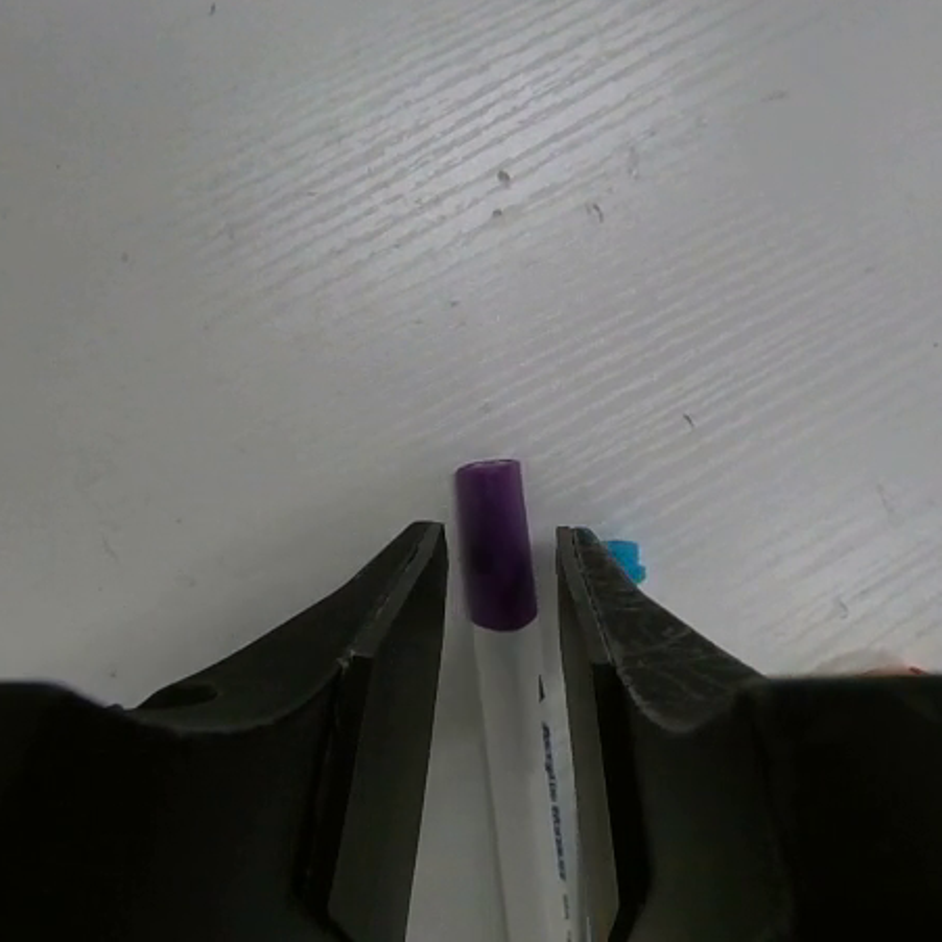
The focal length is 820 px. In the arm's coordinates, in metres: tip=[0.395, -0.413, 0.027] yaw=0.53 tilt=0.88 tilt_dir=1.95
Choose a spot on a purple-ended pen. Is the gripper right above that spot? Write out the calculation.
Purple-ended pen: at (489, 487)
Going straight down, the gripper lands at: (496, 539)
Gap right in the picture: about -0.002 m
Gap up in the picture: about 0.009 m
Picture right, in the arm's axes = (cos(yaw), sin(yaw)) = (cos(0.53), sin(0.53)) = (0.863, 0.506)
Picture up, in the arm's axes = (-sin(yaw), cos(yaw)) = (-0.506, 0.863)
Move = gap right * picture right + gap up * picture up = -0.002 * (0.863, 0.506) + 0.009 * (-0.506, 0.863) = (-0.006, 0.007) m
New position = tip + move = (0.395, -0.413) + (-0.006, 0.007) = (0.389, -0.406) m
Distance to move = sqrt((-0.006)^2 + 0.007^2) = 0.009 m
Lined up (within 0.02 m)? 0.009 < 0.02, so yes
